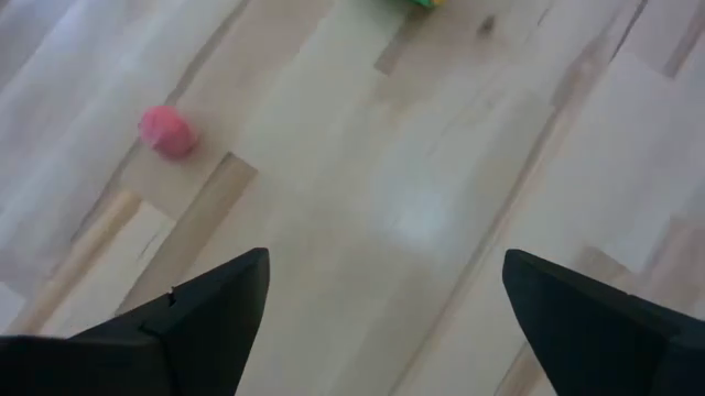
From the end effector fingertips to the small pink berry it is 16.7 cm.
